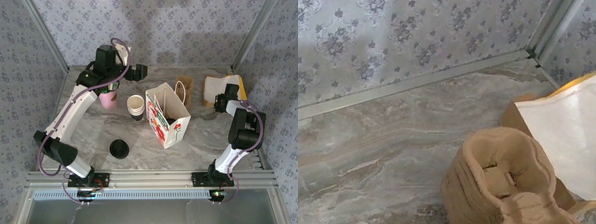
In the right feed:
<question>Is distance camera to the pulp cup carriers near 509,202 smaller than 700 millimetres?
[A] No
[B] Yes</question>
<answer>[B]</answer>
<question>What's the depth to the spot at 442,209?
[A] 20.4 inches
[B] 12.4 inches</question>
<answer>[A]</answer>
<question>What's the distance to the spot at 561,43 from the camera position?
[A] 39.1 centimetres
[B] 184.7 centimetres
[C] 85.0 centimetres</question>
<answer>[C]</answer>
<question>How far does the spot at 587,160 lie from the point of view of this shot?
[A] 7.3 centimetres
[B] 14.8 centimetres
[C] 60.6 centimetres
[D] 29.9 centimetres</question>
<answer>[C]</answer>
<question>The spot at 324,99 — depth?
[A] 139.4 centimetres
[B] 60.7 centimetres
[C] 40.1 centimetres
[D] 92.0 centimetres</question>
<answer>[B]</answer>
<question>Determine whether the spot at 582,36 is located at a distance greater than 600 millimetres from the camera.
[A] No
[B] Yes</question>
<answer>[B]</answer>
